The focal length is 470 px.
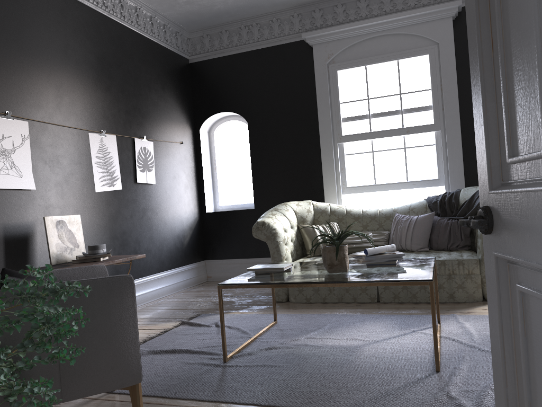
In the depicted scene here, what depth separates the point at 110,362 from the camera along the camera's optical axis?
2.24 meters

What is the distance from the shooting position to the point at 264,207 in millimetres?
7101

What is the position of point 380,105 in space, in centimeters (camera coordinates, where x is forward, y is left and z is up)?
(638, -148, 146)

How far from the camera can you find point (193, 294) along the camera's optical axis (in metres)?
6.30

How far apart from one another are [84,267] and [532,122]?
102 inches

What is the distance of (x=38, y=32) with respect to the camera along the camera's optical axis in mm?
4638

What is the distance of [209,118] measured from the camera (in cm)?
742

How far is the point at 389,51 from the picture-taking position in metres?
6.30

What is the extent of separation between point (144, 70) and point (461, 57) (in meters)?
4.17

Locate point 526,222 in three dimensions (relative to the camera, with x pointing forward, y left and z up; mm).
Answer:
(1053, -573, -21)

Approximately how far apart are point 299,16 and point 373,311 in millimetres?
4404

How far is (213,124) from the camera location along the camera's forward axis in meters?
7.66

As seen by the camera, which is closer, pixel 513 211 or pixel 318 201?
pixel 513 211

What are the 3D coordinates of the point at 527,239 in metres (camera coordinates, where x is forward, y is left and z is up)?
(1.05, -0.58, -0.06)

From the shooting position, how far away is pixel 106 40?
5588 mm

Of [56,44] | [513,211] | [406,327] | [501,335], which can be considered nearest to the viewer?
[513,211]

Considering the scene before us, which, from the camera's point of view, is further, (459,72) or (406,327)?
(459,72)

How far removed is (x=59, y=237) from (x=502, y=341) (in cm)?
398

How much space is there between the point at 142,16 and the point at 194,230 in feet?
10.1

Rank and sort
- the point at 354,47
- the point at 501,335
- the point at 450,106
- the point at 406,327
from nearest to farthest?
the point at 501,335 → the point at 406,327 → the point at 450,106 → the point at 354,47

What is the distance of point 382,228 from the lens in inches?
228

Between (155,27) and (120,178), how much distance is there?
7.61ft

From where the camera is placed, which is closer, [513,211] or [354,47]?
[513,211]
